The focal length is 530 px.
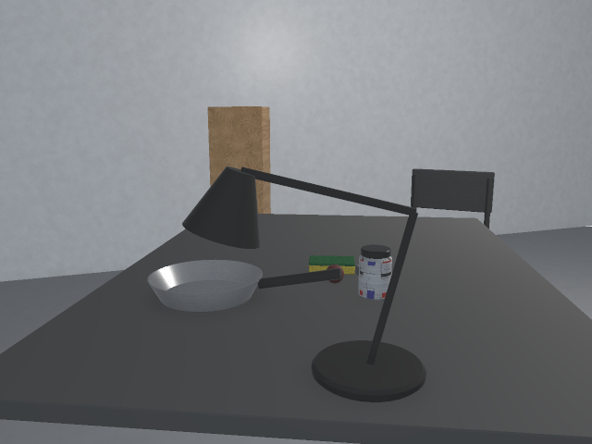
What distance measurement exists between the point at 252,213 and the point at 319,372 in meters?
0.25

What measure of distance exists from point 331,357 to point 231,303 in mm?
309

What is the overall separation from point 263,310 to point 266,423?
0.38 metres

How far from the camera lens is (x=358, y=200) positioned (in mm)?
728

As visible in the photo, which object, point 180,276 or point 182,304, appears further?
point 180,276

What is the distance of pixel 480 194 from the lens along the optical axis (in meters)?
2.75

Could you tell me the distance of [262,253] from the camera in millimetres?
1462

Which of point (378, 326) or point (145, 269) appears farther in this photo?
point (145, 269)

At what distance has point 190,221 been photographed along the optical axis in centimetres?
69.1

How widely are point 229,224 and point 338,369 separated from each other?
10.63 inches

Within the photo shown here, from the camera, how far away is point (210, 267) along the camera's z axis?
1229mm

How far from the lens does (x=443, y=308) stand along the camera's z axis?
1.05 meters

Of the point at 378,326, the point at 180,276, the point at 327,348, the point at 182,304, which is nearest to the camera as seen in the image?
the point at 378,326

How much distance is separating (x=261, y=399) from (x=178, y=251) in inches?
32.97

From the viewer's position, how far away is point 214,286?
1.18m

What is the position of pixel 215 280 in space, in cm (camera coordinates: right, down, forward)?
(-18.3, 13.4, 121.5)

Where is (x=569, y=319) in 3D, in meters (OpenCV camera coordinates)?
(0.513, 0.183, 0.996)

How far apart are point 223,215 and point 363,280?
49.5 centimetres

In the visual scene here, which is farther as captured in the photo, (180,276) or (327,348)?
(180,276)

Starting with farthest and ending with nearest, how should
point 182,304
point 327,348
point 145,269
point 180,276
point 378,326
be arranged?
point 145,269, point 180,276, point 182,304, point 327,348, point 378,326

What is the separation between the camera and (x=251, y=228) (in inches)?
27.34

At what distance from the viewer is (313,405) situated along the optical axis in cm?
70.4

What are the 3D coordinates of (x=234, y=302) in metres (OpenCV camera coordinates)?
(-0.122, 0.159, 1.052)
